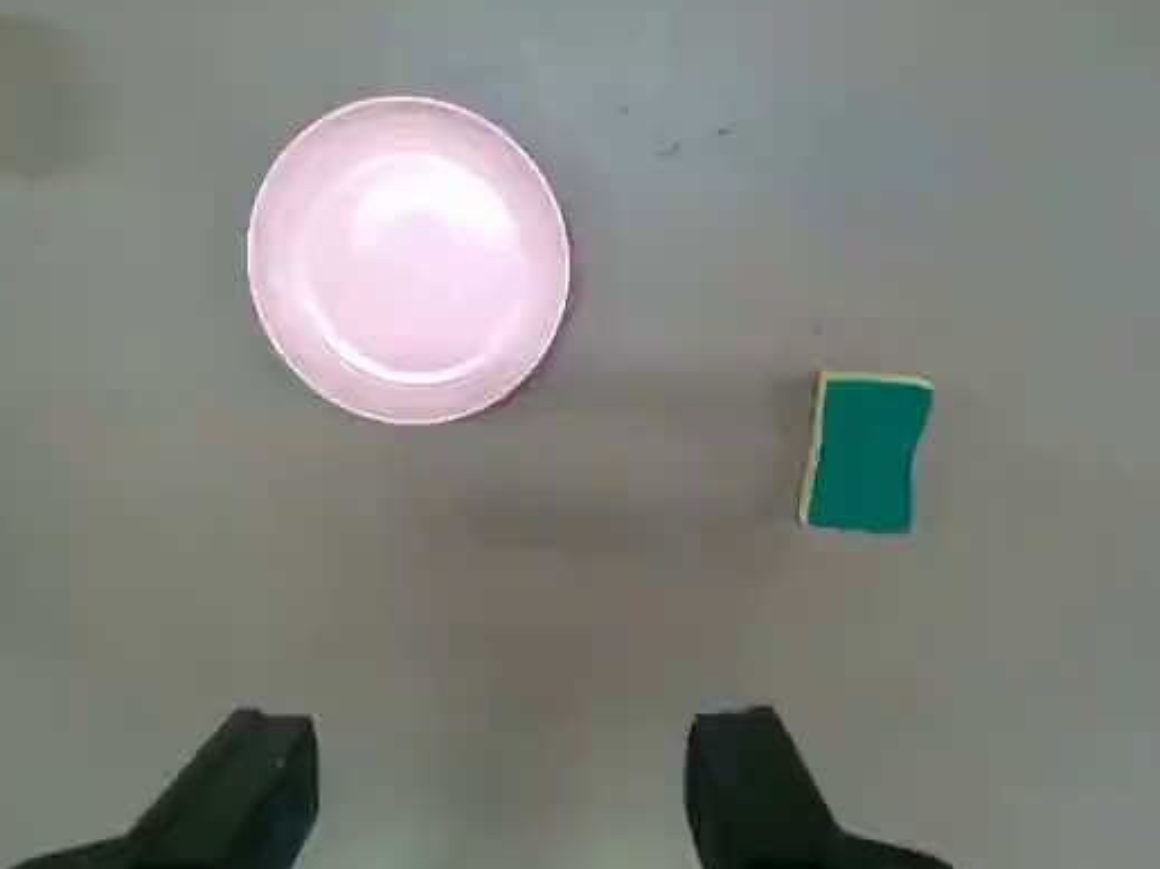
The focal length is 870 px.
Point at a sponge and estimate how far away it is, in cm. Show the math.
Pixel: (868, 453)
Edges: (854, 529), (877, 375)
Apparent size = sqrt((877 - 854)**2 + (529 - 375)**2) = 156 px
Real size ~ 10.2 cm
Depth = focal length * real size / apparent size = 870 * 10.2 / 156 = 56.9 cm
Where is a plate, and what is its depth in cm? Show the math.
Pixel: (408, 257)
Edges: (408, 97), (408, 424)
Apparent size = 424 - 97 = 327 px
Real size ~ 19.9 cm
Depth = focal length * real size / apparent size = 870 * 19.9 / 327 = 52.9 cm
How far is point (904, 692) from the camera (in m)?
0.63
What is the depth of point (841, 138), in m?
0.53
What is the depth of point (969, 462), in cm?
58.5
